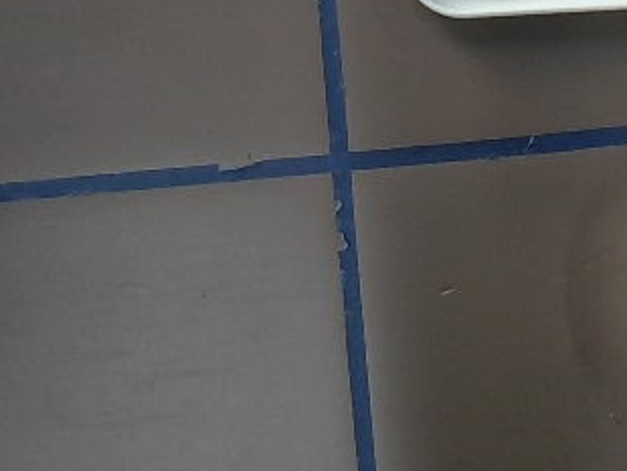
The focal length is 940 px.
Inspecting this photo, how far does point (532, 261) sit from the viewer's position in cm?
49.0

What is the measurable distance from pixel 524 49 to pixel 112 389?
28.3 centimetres

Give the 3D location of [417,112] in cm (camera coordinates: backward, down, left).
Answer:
(-48.8, -6.5, -5.5)

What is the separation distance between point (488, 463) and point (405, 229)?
0.437ft

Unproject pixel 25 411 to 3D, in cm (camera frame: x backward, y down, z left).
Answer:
(-51.3, 9.4, 15.4)

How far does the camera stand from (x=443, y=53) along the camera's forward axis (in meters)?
0.48

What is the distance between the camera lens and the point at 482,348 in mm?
495

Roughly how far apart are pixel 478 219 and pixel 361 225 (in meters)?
0.06

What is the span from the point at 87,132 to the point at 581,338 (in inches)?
11.12

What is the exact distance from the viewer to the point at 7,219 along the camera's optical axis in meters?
0.51

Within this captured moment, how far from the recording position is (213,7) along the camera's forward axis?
0.49m

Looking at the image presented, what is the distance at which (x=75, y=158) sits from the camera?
501mm

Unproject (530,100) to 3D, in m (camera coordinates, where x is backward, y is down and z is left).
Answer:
(-0.484, -0.071, -0.113)

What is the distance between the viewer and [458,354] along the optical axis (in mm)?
496

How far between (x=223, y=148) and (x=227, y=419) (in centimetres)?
14.5

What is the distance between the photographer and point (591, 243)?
488 millimetres

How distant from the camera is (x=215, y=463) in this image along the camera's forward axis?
0.51 meters

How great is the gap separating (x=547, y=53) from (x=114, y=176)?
236 mm
